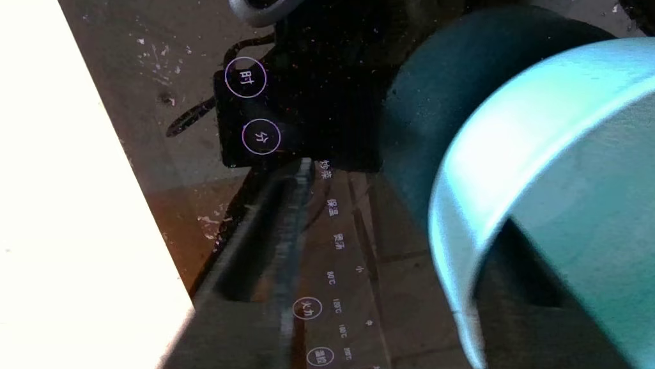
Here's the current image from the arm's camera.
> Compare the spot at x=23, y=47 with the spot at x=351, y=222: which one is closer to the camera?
the spot at x=23, y=47
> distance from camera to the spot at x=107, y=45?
11.9cm
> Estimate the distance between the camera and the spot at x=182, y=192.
14.1cm
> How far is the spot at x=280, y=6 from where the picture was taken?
11.3cm
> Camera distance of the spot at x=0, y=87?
12.4cm
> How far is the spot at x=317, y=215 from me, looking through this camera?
15.0cm
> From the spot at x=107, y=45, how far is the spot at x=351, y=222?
9.4cm
